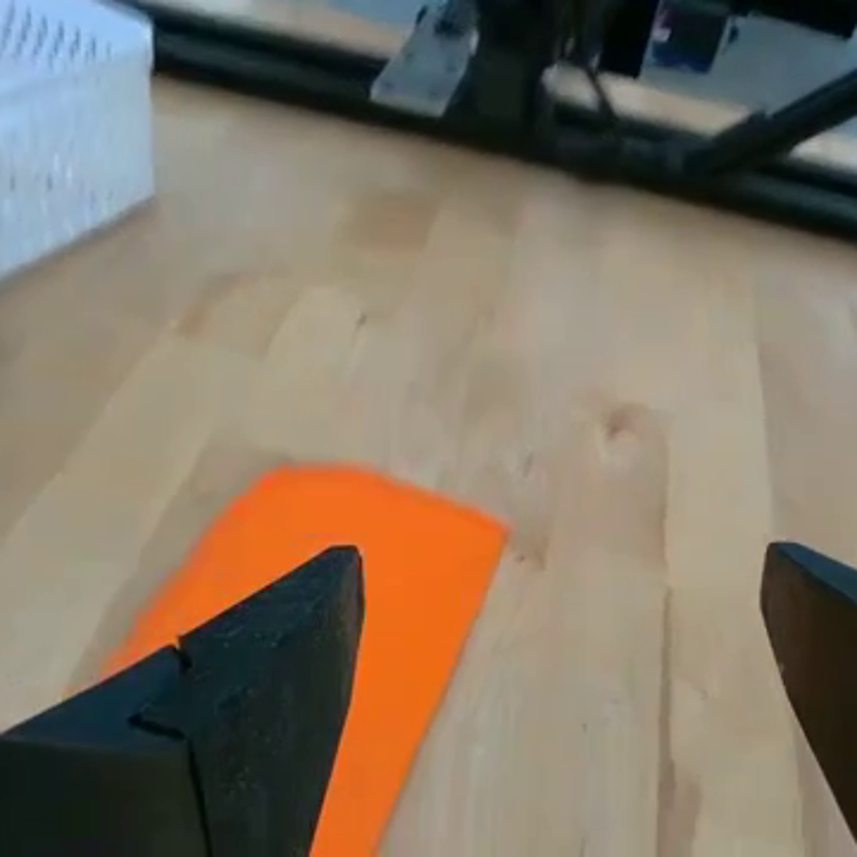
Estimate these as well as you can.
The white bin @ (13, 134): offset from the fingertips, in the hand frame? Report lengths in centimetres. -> left by 20.3 cm, up by 6.5 cm and forward by 23.5 cm
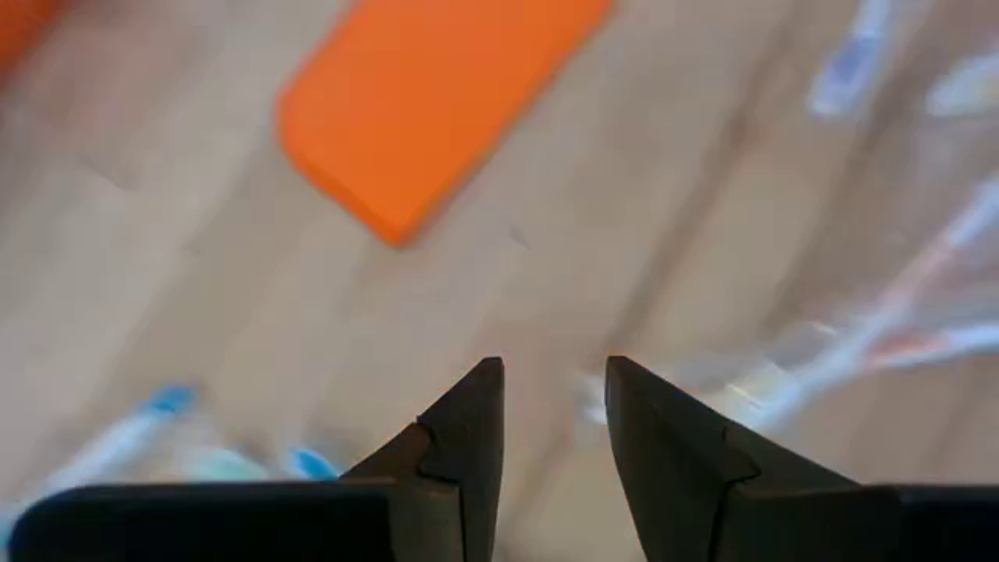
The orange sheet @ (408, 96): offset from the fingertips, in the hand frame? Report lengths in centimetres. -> left by 5.4 cm, up by 5.8 cm and forward by 14.8 cm
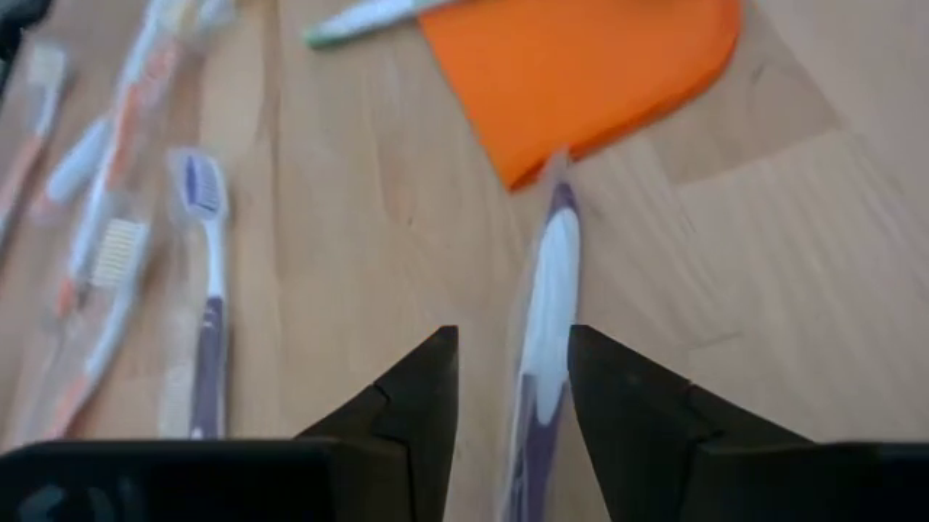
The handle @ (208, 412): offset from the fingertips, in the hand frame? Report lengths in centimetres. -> left by 10.1 cm, down by 5.1 cm and forward by 3.8 cm
